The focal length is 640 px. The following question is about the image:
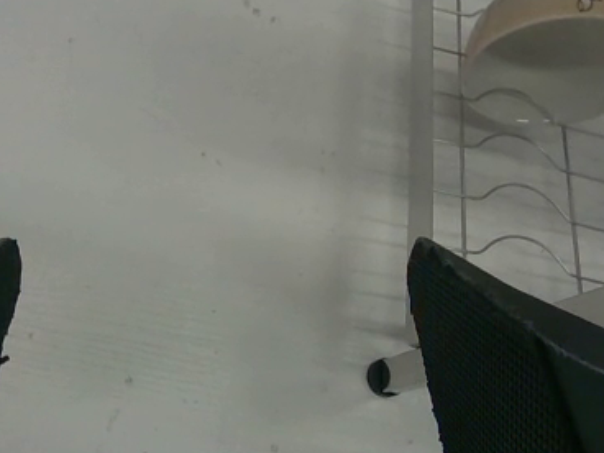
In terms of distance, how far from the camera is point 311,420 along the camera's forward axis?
39.2cm

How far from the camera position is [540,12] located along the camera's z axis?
38.1cm

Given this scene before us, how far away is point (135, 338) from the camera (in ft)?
1.232

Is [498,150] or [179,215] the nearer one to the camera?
[179,215]

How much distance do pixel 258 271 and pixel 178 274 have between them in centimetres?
5.2

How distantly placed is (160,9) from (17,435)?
0.303m

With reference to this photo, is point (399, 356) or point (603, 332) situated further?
point (399, 356)

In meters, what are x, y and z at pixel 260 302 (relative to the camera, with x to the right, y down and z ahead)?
(-0.027, 0.048, 0.407)

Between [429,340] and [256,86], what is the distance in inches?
13.78

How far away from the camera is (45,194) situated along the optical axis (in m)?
0.387

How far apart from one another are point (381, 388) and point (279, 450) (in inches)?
2.92

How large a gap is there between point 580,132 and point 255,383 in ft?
0.993

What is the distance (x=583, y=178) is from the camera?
473mm

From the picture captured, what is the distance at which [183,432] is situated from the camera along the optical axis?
36.7cm

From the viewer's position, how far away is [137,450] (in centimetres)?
35.6

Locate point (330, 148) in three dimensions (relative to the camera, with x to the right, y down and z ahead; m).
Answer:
(0.020, -0.056, 0.462)

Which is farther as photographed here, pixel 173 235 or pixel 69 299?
pixel 173 235

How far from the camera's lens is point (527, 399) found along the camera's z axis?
0.096 m

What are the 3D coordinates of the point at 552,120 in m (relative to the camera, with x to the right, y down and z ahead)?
(0.179, -0.077, 0.473)

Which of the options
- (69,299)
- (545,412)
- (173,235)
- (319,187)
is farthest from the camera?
(319,187)

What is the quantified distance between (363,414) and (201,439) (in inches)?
3.98

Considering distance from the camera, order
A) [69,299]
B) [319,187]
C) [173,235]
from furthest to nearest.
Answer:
[319,187], [173,235], [69,299]

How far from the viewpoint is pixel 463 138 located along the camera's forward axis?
441mm
